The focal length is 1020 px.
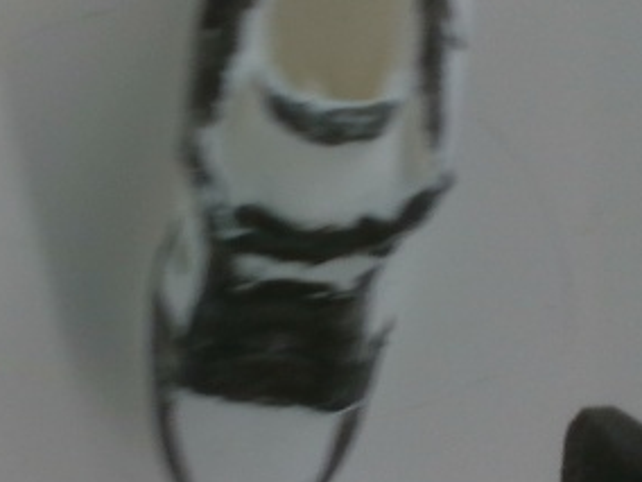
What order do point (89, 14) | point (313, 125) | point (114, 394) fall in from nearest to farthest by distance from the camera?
point (313, 125), point (89, 14), point (114, 394)

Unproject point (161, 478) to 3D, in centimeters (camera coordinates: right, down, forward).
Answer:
(-4.2, 6.2, 26.6)

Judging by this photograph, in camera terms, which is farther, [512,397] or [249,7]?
[512,397]

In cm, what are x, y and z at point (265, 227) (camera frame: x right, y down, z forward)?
(-1.0, -0.3, 19.3)

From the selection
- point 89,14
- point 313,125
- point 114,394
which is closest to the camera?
point 313,125

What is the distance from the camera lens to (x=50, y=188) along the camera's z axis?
0.779ft

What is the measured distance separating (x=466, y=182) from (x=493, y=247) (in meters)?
0.018

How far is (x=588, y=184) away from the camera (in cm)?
24.6

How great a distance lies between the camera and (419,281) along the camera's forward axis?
253mm

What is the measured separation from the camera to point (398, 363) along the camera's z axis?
0.852ft

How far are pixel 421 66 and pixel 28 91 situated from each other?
0.307ft

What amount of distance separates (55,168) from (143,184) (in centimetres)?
2.1

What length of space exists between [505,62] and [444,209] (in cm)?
3.6

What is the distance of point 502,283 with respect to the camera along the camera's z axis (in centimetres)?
25.4

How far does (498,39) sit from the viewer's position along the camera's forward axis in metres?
0.233

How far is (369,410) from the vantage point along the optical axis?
0.264 meters

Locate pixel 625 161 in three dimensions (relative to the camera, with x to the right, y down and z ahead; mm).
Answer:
(70, -18, 245)

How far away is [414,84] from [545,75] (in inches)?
2.28

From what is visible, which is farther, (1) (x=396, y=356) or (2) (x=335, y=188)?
(1) (x=396, y=356)

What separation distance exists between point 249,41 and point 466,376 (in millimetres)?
114

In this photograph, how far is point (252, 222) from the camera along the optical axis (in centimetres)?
19.3

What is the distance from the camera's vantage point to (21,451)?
260 millimetres
